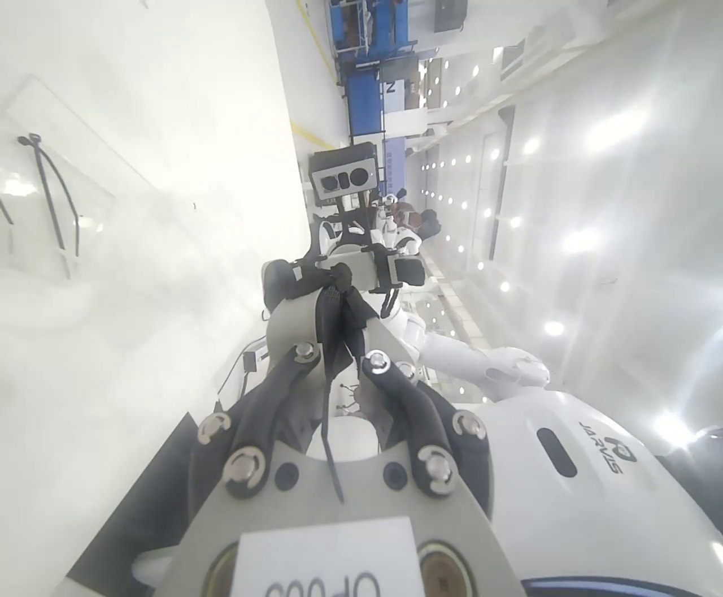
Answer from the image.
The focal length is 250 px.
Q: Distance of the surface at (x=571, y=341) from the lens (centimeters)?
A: The surface at (x=571, y=341) sits about 425.2cm away.
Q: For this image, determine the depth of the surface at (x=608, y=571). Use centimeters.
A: The camera is 28.4cm from the surface at (x=608, y=571).
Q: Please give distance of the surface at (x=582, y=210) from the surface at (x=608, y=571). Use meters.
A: Around 5.144m, point to point.
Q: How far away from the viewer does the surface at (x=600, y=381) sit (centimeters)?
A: 391.0cm from the camera.
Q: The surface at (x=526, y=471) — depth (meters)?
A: Approximately 0.361m.
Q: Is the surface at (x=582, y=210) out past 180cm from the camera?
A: yes
